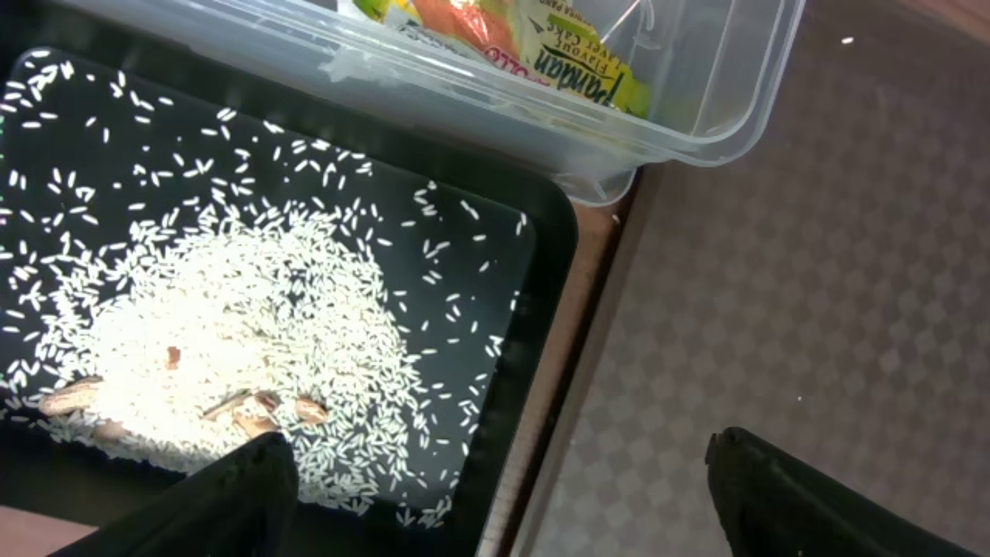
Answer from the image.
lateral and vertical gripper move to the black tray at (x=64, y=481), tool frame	left 0.189m, then down 0.102m
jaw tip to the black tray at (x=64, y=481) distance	0.231m
